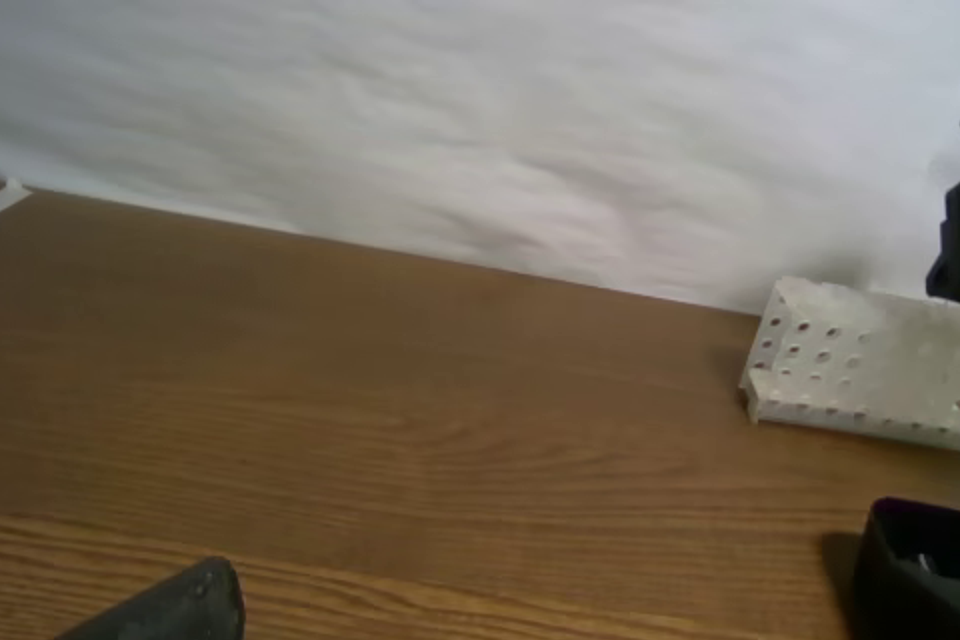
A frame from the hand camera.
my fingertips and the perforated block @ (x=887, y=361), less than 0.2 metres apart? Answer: No.
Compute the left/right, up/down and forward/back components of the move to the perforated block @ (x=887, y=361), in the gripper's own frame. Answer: 0.214 metres right, 0.130 metres down, 0.353 metres forward.
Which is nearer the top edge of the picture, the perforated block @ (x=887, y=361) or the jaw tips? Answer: The perforated block @ (x=887, y=361).
